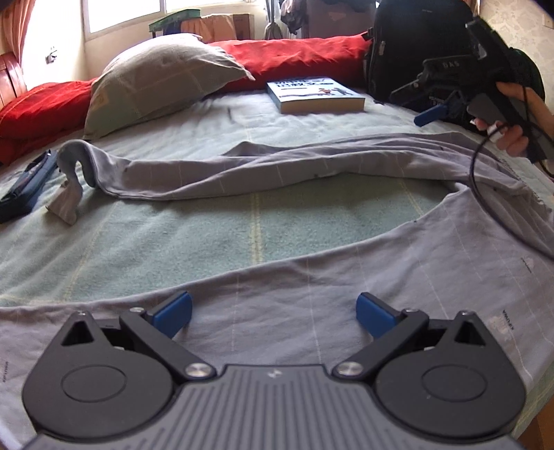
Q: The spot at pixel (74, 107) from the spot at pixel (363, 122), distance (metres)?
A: 0.778 m.
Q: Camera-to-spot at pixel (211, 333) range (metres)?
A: 0.135 m.
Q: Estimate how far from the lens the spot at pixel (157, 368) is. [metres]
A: 0.055 m.
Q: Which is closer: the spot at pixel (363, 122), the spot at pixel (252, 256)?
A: The spot at pixel (252, 256).
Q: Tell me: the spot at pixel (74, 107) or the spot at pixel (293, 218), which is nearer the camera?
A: The spot at pixel (293, 218).
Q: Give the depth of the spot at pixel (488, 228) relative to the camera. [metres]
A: 0.190 m.
